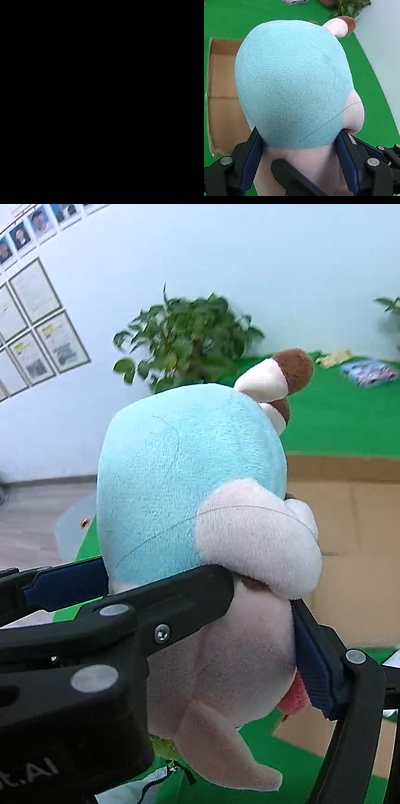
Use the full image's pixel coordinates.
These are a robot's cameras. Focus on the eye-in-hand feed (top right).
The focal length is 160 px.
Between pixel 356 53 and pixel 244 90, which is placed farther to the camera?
pixel 356 53

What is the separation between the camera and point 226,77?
49.2cm

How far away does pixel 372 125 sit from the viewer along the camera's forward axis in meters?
0.70

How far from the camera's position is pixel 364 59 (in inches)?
35.54

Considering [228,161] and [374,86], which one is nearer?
[228,161]

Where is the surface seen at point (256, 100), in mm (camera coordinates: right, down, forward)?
(-26, 2, 93)

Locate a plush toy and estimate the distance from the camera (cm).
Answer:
(290, 88), 8.9 cm

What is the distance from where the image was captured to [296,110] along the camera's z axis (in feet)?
0.30

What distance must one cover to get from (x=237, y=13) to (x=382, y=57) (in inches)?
31.04

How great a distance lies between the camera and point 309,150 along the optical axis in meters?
0.10

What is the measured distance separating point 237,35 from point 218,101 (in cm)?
29.6

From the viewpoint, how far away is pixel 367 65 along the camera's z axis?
2.918 ft

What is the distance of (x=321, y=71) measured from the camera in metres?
0.09

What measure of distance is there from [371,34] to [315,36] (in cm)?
94.7

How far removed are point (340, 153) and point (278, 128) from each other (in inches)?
1.60

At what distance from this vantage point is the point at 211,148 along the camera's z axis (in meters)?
0.34

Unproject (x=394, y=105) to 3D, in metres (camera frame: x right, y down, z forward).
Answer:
(0.493, 0.052, 0.784)

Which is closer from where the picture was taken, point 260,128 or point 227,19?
point 260,128
